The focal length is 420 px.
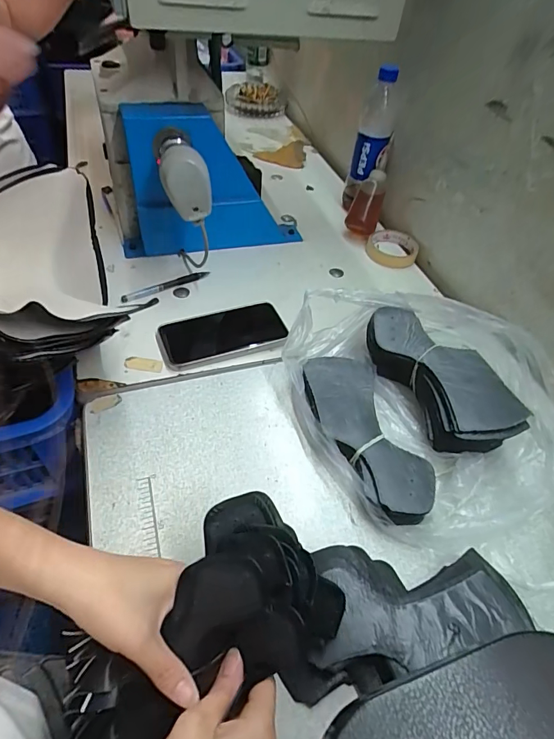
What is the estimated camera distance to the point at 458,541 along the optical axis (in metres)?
0.393

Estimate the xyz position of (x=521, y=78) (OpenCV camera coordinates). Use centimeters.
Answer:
(29.2, -34.8, 50.8)

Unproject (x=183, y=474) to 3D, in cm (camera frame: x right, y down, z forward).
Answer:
(-9.5, 10.6, 42.9)

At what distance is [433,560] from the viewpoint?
38.9cm

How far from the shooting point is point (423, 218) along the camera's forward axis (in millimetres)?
717

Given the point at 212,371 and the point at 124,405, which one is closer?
the point at 124,405

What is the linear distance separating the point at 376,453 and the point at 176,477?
0.665ft

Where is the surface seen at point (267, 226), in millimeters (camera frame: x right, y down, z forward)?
(-16, -244, 722)

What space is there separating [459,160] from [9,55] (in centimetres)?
58.6

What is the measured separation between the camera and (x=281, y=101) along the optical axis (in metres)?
1.131

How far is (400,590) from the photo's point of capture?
13.90 inches

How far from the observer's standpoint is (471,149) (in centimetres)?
60.8

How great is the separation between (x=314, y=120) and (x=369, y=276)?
64.2 centimetres

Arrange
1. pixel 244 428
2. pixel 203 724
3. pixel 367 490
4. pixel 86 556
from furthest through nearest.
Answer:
pixel 244 428 > pixel 367 490 > pixel 86 556 > pixel 203 724

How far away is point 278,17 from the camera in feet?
1.676

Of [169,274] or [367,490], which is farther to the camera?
[169,274]

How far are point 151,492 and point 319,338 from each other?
0.845 ft

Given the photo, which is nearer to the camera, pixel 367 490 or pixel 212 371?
pixel 367 490

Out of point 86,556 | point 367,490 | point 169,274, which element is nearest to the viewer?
point 86,556

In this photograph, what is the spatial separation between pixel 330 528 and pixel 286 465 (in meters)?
0.077

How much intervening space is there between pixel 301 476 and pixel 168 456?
0.139 meters

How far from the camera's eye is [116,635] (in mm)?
264

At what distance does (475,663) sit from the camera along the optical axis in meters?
0.187
